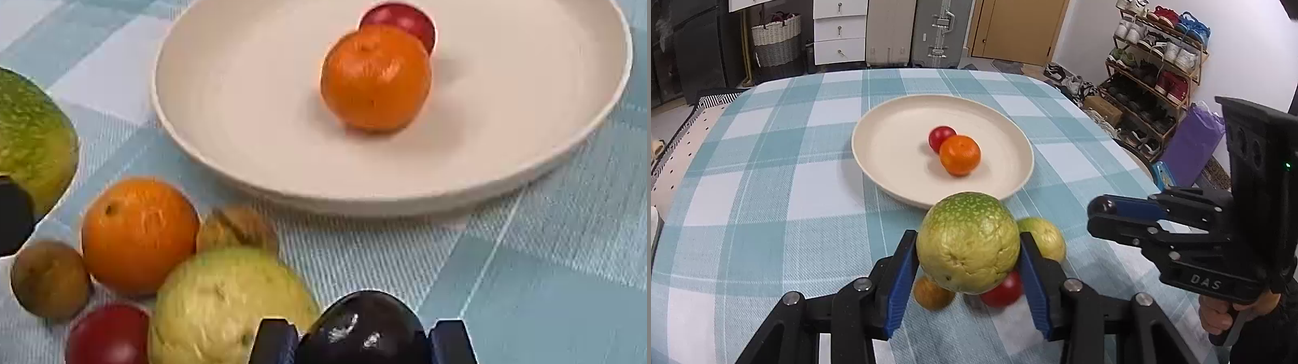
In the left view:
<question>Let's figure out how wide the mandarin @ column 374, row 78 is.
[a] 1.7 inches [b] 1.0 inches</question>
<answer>a</answer>
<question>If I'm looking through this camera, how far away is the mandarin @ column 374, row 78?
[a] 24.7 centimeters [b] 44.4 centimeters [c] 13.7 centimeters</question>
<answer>a</answer>
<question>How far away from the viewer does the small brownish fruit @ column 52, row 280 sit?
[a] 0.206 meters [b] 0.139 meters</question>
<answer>a</answer>
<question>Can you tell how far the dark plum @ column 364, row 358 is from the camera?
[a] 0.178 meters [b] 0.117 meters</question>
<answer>b</answer>
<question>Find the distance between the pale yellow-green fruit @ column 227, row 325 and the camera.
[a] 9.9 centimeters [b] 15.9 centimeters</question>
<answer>b</answer>
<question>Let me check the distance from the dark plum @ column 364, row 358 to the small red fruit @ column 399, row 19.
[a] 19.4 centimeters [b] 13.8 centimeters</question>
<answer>a</answer>
